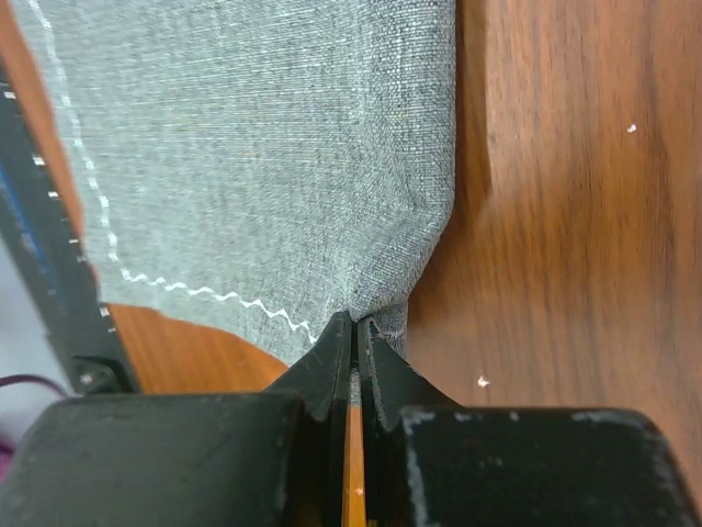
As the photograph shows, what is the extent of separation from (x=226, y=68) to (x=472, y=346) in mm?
154

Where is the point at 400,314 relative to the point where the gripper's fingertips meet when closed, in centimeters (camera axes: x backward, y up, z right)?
(-0.7, 0.2, 1.6)

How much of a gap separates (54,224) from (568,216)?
1.117 ft

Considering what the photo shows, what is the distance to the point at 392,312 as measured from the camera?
0.15 metres

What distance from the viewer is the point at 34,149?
11.30 inches

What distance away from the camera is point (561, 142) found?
12.8cm

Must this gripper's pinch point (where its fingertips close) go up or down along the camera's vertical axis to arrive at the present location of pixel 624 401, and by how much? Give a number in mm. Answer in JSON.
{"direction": "down", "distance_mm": 28}

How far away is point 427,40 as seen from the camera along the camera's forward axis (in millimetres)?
130

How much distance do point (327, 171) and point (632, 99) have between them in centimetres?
10.4

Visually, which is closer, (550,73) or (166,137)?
(550,73)

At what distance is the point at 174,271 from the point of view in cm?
25.7

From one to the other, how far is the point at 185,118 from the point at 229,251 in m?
0.07

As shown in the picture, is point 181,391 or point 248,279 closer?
point 248,279

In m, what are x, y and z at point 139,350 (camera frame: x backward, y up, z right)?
(-0.327, -0.061, -0.168)

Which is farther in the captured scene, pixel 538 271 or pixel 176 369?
pixel 176 369

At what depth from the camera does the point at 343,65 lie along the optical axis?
151 millimetres

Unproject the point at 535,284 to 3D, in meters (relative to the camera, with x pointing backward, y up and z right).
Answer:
(-0.148, -0.005, 0.061)

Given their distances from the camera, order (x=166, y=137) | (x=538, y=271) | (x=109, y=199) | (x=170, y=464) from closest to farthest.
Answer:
(x=170, y=464), (x=538, y=271), (x=166, y=137), (x=109, y=199)

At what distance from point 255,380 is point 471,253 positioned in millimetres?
164

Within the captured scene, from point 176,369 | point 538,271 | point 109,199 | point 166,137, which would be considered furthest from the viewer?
point 176,369

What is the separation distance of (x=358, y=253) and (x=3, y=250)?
0.37m

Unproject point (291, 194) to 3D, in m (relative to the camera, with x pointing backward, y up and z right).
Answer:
(-0.187, 0.033, -0.030)

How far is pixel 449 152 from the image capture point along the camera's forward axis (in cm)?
14.1

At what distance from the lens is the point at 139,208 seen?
0.829 ft

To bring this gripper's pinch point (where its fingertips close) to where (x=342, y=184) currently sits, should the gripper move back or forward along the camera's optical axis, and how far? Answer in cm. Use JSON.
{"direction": "forward", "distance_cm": 2.1}

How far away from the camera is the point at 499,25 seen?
0.12 metres

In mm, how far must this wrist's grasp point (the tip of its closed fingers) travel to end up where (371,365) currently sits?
52
